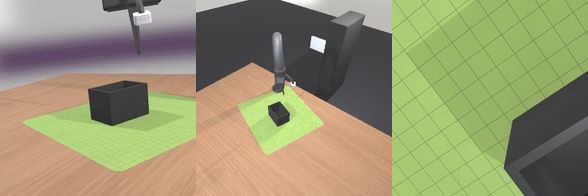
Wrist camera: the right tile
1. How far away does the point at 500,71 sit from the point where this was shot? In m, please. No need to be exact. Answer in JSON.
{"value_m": 0.24}
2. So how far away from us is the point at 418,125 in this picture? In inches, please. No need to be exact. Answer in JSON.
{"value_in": 10}
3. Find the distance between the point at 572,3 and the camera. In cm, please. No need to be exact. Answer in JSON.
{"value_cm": 22}
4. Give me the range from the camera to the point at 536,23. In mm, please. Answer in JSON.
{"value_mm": 225}
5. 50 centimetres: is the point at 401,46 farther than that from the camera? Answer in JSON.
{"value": false}
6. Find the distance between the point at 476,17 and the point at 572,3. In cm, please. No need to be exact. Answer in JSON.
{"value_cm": 7}
